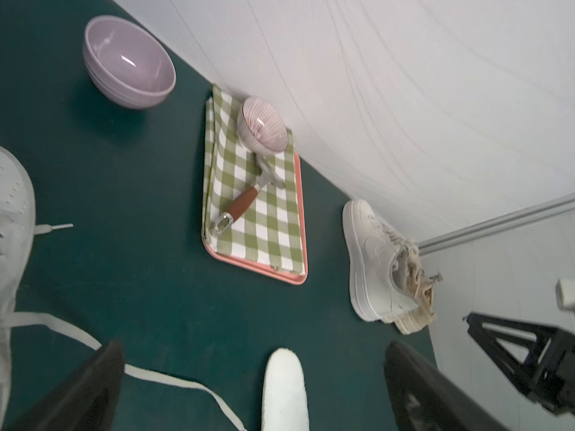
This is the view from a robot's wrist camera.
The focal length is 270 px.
Q: I need the depth offset of the spot at column 511, row 221 relative to the spot at column 284, row 132, please.
A. 53.4 cm B. 29.9 cm
A: B
Q: Compute the depth of the spot at column 196, row 246 in camera coordinates.
A. 36.2 cm B. 18.4 cm
A: A
Q: Say the depth of the spot at column 186, row 306.
A. 19.5 cm B. 32.2 cm
A: B
